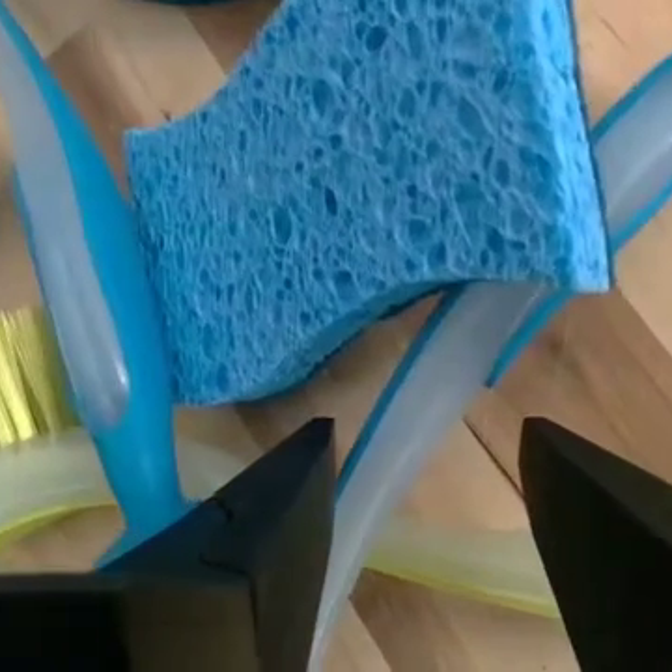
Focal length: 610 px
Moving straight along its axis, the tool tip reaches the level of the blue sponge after 0.006 m.
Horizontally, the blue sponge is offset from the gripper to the left.
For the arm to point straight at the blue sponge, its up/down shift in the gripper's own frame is 0.045 m up.
